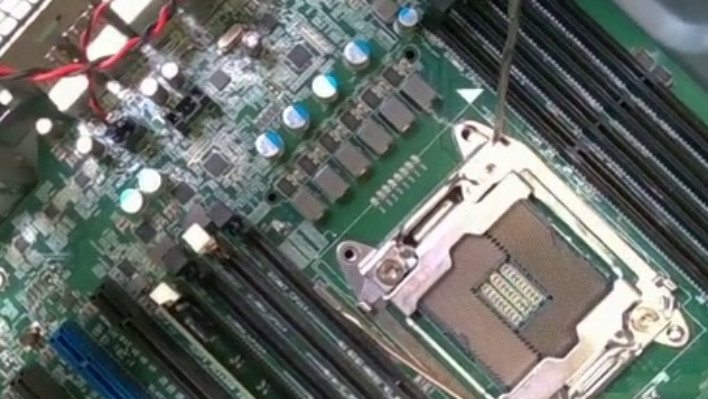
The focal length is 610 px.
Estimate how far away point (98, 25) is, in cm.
19.6
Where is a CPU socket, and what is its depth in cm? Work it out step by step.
Position in the image: (506, 271)
Opposite edges: (418, 209), (605, 387)
Size in the image = √((605 - 418)² + (387 - 209)²) = 258 px
True size ≈ 8.4 cm
Depth = focal length · true size / size in the image = 610 · 8.4 / 258 = 19.9 cm
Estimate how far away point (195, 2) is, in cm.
19.5
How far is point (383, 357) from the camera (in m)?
0.205
